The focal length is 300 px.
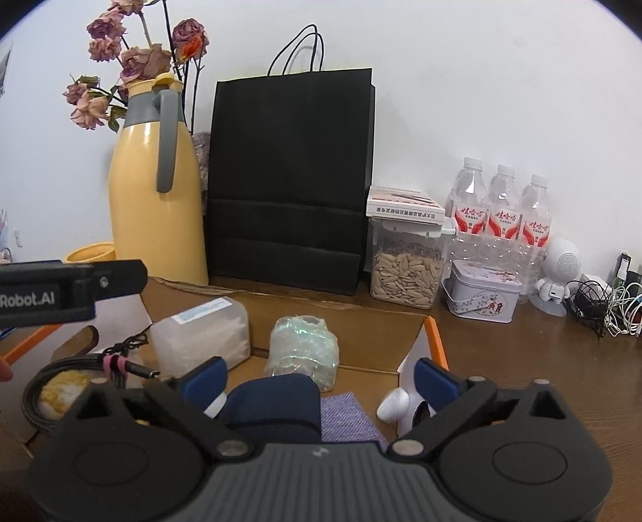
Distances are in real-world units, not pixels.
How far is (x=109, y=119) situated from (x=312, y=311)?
1.571 feet

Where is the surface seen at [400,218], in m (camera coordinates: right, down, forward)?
(0.094, -0.085, 0.344)

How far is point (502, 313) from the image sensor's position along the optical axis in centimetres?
37.9

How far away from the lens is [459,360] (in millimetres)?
305

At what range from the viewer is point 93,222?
671mm

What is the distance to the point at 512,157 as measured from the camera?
39.8cm

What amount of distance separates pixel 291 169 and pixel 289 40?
282 mm

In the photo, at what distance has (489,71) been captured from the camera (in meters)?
0.34

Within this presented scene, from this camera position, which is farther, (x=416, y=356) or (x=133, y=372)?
(x=416, y=356)

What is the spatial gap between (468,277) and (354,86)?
298mm

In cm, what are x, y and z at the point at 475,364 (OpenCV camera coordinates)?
(17.3, 8.4, 29.7)

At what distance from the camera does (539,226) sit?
385 mm

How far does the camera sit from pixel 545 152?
1.225 ft

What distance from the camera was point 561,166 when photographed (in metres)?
0.37

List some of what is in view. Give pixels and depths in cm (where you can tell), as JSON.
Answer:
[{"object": "tin", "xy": [481, 290], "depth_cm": 37.2}, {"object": "dark blue pouch", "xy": [273, 406], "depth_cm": 17.5}, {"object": "coiled black cable", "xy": [32, 393]}, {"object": "white round gadget", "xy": [395, 406], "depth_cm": 22.2}, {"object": "open cardboard box", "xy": [417, 345], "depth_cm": 25.1}, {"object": "seed jar", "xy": [405, 269], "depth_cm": 39.4}]

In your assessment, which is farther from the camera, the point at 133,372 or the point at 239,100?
the point at 239,100

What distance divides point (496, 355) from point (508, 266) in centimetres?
19.0
